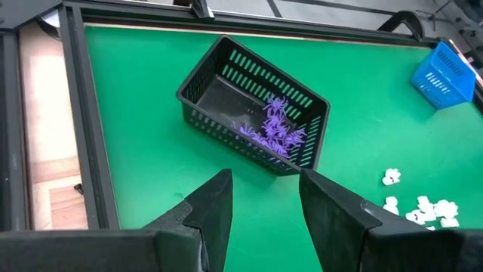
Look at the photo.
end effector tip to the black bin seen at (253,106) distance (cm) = 21.2
